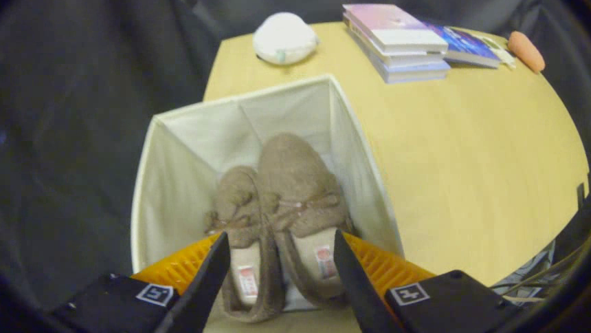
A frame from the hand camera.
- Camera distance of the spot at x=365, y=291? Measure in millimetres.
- 81 millimetres
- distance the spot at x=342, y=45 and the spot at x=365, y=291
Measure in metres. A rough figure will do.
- 0.59 metres
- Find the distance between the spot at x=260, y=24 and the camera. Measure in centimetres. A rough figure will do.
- 64 centimetres
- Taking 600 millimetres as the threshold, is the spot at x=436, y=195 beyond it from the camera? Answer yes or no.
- no
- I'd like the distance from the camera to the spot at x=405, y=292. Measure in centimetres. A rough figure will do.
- 7 centimetres
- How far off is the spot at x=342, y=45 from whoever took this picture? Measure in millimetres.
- 490 millimetres
